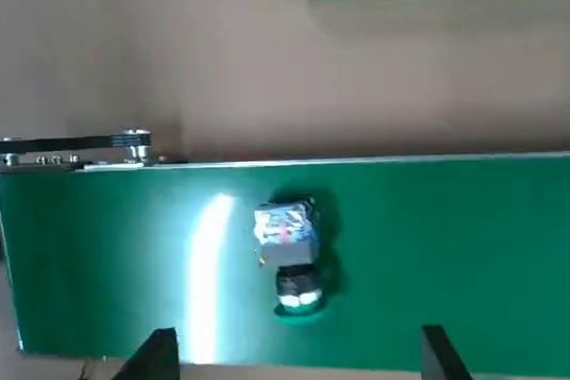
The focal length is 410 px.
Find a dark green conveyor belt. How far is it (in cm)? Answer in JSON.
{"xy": [495, 259], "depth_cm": 26.7}
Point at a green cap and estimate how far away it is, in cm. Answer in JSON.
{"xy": [300, 310], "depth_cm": 27.8}
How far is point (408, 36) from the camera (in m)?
0.32
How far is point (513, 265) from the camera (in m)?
0.27
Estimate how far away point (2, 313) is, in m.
0.42
